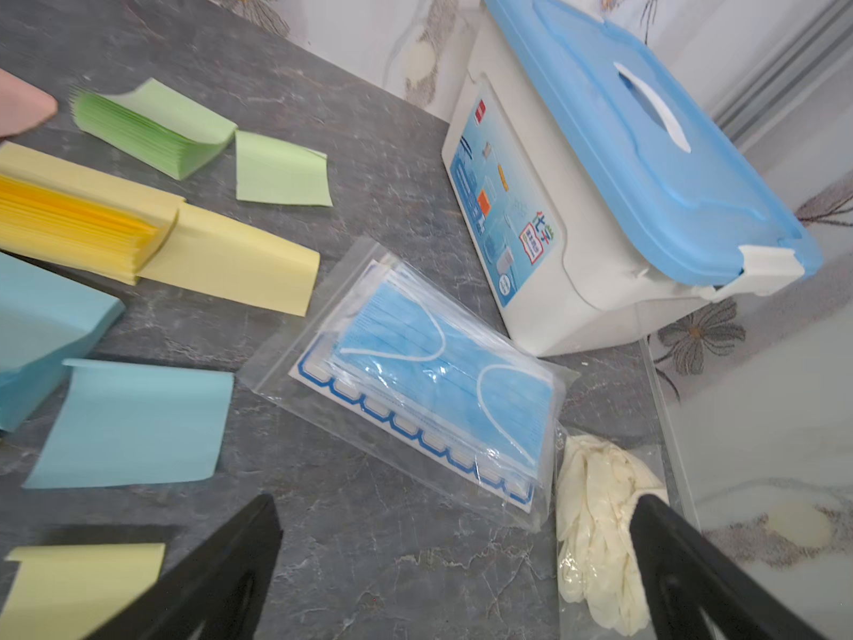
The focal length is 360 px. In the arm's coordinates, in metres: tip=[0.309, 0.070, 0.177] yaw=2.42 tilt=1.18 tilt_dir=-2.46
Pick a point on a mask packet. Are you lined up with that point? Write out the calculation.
Mask packet: pixel (431, 382)
Going straight down, the gripper lands at: (347, 578)
Error right in the image ≈ 0.042 m
Error up in the image ≈ 0.126 m
Image right, in the arm's axes = (cos(yaw), sin(yaw)) = (cos(2.42), sin(2.42)) = (-0.751, 0.661)
Image up, in the arm's axes = (-sin(yaw), cos(yaw)) = (-0.661, -0.751)
Move = error right × image right + error up × image up = 0.042 × (-0.751, 0.661) + 0.126 × (-0.661, -0.751) = (-0.115, -0.067) m
New position = tip + move = (0.309, 0.070) + (-0.115, -0.067) = (0.194, 0.003) m
Length of the move = √((-0.115)² + (-0.067)²) = 0.133 m
Lined up (within 0.02 m)? 0.133 ≥ 0.02, so no
